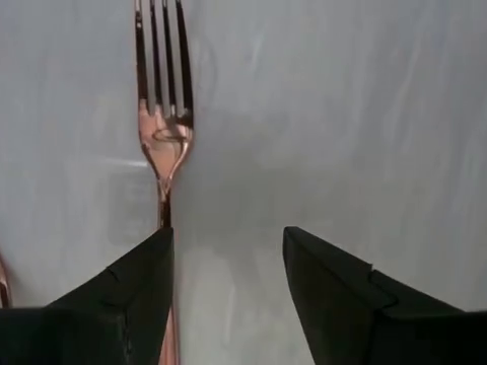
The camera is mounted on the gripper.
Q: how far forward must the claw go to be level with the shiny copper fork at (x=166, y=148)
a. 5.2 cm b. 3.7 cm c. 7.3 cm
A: b
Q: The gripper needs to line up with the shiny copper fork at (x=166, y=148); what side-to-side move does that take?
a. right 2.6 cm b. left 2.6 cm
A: b
